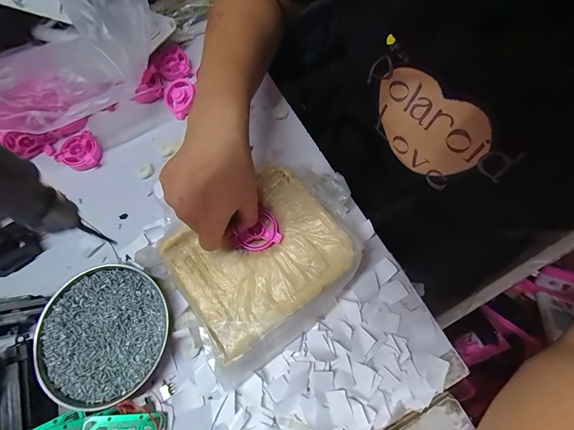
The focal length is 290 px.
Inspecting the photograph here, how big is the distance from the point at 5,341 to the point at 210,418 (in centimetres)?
24.4

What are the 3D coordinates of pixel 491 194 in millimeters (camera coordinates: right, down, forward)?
(203, -20, 285)

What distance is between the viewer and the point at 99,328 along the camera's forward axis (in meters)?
0.31

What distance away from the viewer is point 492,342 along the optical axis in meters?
0.59

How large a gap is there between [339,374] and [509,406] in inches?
5.46

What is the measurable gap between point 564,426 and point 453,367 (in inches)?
3.81

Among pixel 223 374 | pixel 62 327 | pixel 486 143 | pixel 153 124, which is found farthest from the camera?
pixel 153 124

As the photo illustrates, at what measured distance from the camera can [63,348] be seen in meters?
0.29

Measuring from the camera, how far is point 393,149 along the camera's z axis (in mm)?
278

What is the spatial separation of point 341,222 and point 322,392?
0.561ft

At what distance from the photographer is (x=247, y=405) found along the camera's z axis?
0.28 metres

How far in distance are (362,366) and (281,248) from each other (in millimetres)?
144

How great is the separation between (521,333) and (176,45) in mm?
823

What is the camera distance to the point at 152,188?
0.37 meters

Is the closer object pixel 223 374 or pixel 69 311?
pixel 223 374

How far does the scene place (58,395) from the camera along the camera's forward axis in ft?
0.91

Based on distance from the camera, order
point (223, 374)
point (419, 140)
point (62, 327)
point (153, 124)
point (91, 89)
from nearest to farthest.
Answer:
point (419, 140) < point (223, 374) < point (62, 327) < point (91, 89) < point (153, 124)

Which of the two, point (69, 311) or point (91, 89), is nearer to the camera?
point (69, 311)

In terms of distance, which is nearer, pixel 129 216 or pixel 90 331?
pixel 90 331

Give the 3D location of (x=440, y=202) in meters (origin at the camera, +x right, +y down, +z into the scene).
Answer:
(0.181, -0.015, 0.338)

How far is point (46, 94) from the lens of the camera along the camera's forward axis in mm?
333

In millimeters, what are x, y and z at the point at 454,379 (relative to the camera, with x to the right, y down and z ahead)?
(169, 166, 288)

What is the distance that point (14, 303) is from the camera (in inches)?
11.91
